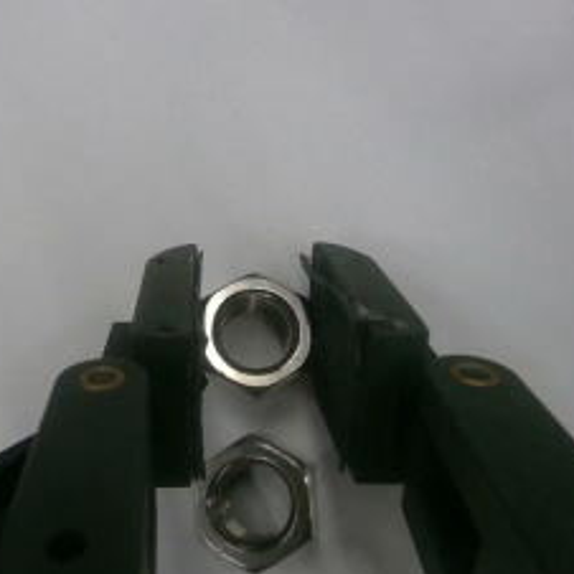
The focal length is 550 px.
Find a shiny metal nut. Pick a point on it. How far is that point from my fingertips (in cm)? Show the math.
Where the fingertips would meet: at (258, 336), depth ≈ 11.2 cm
Shiny metal nut: at (250, 549), depth ≈ 8.9 cm
Forward = object depth - fingertip depth = 8.9 - 11.2 = -2.3 cm
Right of the fingertips ≈ -0.3 cm
Down from the fingertips ≈ 3.3 cm
Total distance = √(forward² + right² + down²) = √((-2.3)² + (-0.3)² + 3.3²) = 4.0 cm
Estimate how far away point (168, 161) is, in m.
0.126
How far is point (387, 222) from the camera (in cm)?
11.0
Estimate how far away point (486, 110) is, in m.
0.111
